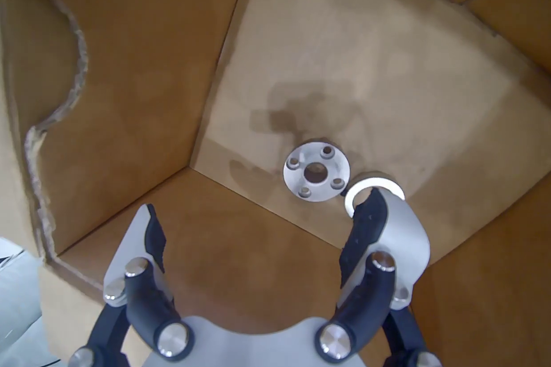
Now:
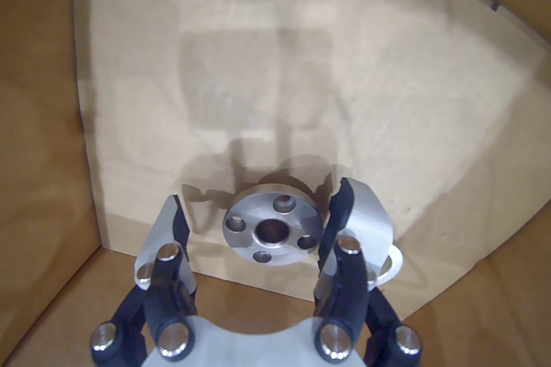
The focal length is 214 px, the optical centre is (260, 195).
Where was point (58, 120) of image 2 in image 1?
[209, 60]
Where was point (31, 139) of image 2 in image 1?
[197, 64]
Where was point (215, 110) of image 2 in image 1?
[306, 73]
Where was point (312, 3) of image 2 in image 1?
[382, 17]
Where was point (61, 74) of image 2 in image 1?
[221, 32]
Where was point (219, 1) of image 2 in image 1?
[328, 8]
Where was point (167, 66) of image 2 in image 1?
[285, 40]
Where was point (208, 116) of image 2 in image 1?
[301, 76]
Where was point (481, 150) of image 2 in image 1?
[480, 129]
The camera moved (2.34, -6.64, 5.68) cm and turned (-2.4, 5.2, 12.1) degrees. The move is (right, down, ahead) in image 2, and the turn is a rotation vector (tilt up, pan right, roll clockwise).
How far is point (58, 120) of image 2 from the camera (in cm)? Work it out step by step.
Match in image 1: (209, 60)
Lens distortion: too large to triangulate
Estimated depth ≈ 10.3 cm
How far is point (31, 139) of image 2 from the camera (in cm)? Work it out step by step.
Match in image 1: (197, 64)
Lens distortion: too large to triangulate
Estimated depth ≈ 9.2 cm
